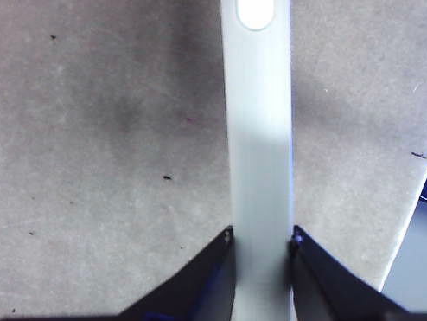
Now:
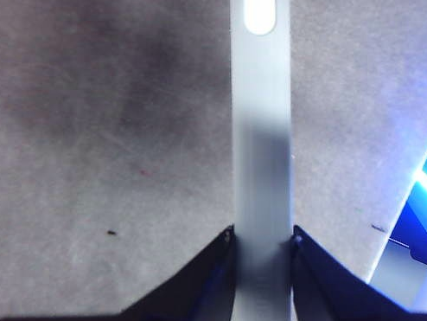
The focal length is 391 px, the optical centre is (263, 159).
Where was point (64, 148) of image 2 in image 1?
[121, 103]
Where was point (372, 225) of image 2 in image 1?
[412, 152]
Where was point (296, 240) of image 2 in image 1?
on the gripper
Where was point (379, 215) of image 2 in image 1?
[418, 141]
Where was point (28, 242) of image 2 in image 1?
[99, 190]
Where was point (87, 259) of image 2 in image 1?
[148, 202]
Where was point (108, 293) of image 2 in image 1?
[168, 233]
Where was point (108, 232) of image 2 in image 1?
[164, 177]
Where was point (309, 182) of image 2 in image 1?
[344, 114]
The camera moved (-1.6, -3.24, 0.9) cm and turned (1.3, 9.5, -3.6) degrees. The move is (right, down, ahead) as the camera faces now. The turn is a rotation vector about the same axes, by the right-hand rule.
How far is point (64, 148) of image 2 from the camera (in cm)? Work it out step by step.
Match in image 1: (121, 103)
Lens distortion: small
Corrected for the turn = (121, 103) rotated by (-1.3, -9.5, 3.6) degrees = (47, 96)
Parallax in y = 96 − 148 = -52 px
Pixels from centre = 96 − 159 = -63 px
Depth = (focal length × move down − pixels from centre × move ahead) ÷ parallax = (391 × (-3.24) − (-63) × 0.9) ÷ (-52) = (-1266.84 − (-56.7)) ÷ (-52) = -1210.14 ÷ (-52) = 23.3 cm
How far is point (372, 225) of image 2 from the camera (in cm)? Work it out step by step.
Match in image 1: (412, 152)
Lens distortion: small
Corrected for the turn = (412, 152) rotated by (-1.3, -9.5, 3.6) degrees = (341, 168)
Parallax in y = 168 − 225 = -57 px
Pixels from centre = 168 − 159 = 9 px
Depth = (focal length × move down − pixels from centre × move ahead) ÷ parallax = (391 × (-3.24) − 9 × 0.9) ÷ (-57) = (-1266.84 − 8.1) ÷ (-57) = -1274.94 ÷ (-57) = 22.4 cm
